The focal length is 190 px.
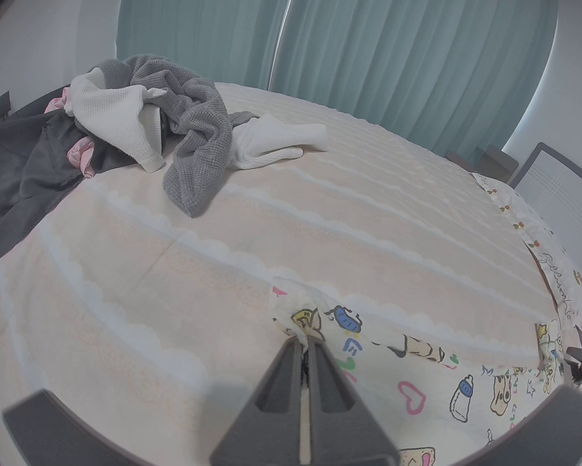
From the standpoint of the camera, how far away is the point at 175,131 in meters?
0.225

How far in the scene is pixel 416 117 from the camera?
3.052 feet

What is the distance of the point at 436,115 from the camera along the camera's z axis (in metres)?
0.878

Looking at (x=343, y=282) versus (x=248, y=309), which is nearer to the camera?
(x=248, y=309)

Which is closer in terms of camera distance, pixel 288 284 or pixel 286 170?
pixel 288 284

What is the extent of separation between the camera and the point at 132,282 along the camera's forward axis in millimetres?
102

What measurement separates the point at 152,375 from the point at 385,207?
0.903 ft

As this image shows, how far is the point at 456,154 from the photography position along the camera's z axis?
3.318 ft

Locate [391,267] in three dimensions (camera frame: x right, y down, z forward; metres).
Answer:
(0.091, 0.031, 0.155)

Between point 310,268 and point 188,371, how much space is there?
0.102 metres

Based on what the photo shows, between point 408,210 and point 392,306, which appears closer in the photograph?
point 392,306

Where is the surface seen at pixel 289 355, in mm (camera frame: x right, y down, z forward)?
(-1, 53, 72)

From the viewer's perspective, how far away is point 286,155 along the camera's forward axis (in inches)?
10.19

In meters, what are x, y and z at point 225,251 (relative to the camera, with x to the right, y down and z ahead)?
(-0.048, 0.013, 0.135)

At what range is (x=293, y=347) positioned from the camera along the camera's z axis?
0.077 metres

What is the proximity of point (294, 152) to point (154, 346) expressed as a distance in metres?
0.273

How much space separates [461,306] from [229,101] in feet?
2.383

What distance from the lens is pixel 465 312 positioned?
132 mm

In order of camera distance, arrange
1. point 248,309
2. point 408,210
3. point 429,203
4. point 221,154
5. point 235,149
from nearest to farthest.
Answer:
1. point 248,309
2. point 221,154
3. point 235,149
4. point 408,210
5. point 429,203

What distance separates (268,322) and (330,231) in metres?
0.100

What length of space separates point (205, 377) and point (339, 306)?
0.288ft

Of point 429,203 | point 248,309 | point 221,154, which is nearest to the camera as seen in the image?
point 248,309

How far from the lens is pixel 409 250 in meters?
0.178
